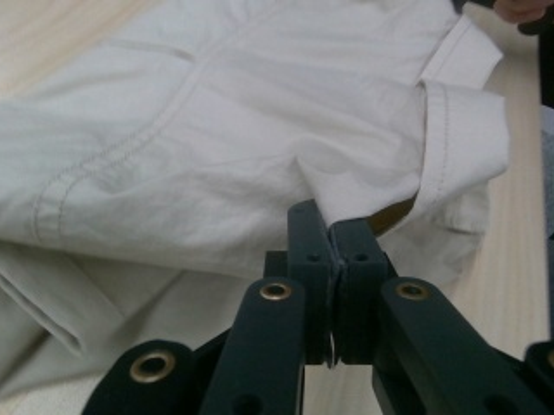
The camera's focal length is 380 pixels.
range to the surface at (414, 104): 6.6 inches
depth reading for the surface at (390, 44): 8.3 inches
estimated 3D distance, the surface at (158, 272) to the surface at (414, 104): 5.3 inches
sensor-to-surface at (380, 346) distance: 3.1 inches
the surface at (71, 59) depth value: 8.9 inches
the surface at (355, 151) camera depth: 6.3 inches
